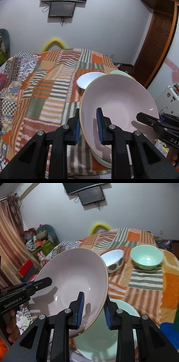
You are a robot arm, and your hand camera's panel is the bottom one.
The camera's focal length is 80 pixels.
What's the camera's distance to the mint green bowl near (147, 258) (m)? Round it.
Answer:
0.32
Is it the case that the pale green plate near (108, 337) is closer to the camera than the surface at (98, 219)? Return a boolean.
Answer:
true
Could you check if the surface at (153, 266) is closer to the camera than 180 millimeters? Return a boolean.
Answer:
false
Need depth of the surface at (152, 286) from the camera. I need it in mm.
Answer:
228
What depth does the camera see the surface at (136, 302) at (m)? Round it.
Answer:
0.22
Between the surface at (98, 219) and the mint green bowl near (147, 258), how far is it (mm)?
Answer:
1335
